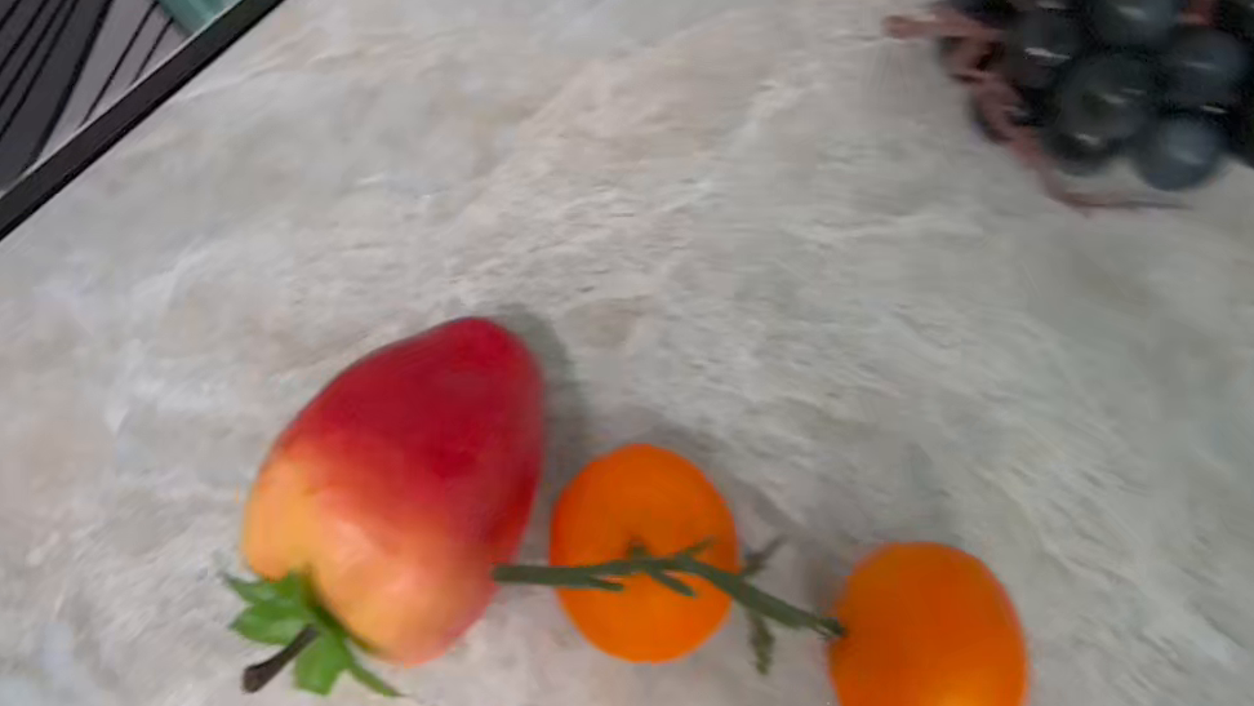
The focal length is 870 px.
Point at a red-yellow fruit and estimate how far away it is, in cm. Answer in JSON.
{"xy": [404, 493], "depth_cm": 17.3}
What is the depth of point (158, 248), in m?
0.25
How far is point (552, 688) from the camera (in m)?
0.20
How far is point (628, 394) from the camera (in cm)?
22.4
